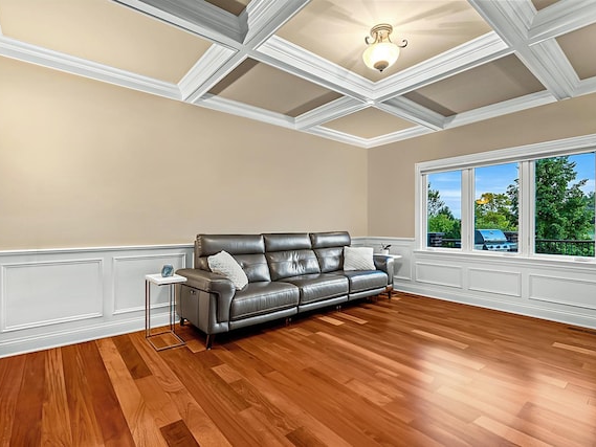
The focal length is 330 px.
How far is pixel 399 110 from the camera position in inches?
162

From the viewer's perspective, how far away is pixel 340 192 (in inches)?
221

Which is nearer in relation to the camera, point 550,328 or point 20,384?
point 20,384

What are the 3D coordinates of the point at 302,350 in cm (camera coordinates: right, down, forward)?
(4, 115, 295)

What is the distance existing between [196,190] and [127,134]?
919 millimetres

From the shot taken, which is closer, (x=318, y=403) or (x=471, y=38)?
(x=318, y=403)

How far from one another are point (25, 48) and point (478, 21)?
12.4 feet

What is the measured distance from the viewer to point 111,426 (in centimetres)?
189

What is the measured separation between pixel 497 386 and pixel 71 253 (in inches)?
148

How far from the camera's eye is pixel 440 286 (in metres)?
4.91

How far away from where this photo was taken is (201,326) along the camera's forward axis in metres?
3.07

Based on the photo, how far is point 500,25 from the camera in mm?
2344

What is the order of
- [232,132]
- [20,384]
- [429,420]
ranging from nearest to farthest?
[429,420]
[20,384]
[232,132]

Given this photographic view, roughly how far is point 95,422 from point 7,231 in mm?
1958

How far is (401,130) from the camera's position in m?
5.23

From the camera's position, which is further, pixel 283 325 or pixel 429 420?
pixel 283 325

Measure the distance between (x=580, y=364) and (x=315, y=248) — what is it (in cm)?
306

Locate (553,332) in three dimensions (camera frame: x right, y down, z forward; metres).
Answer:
(2.72, 1.16, 3.42)

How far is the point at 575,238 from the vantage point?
12.4ft

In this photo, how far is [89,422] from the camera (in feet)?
6.33

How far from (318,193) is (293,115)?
1271 mm

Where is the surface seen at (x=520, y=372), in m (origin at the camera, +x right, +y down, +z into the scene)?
(1.74, 1.16, 2.52)

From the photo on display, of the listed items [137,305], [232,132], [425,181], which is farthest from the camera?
[425,181]
